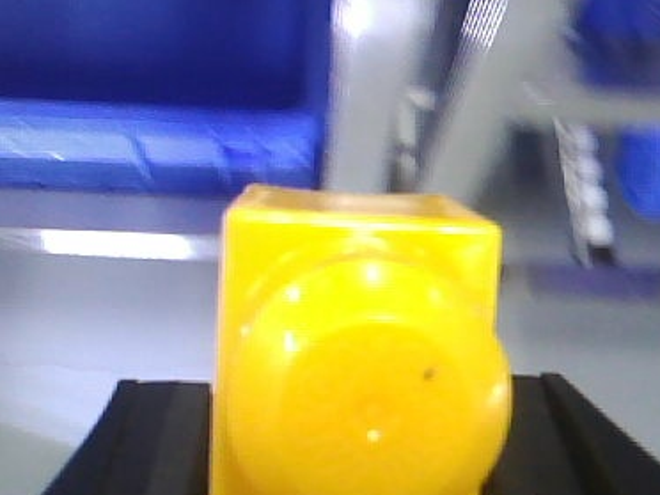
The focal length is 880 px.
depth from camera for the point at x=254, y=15 Approximately 801 mm.
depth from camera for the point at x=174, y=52 Approximately 787 mm.
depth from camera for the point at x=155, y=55 Approximately 785 mm.
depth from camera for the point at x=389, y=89 Approximately 467 mm.
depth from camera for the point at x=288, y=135 Approximately 614 mm.
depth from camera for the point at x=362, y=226 Approximately 98 mm.
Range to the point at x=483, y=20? Approximately 394 mm.
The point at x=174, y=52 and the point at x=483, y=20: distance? Approximately 451 mm.
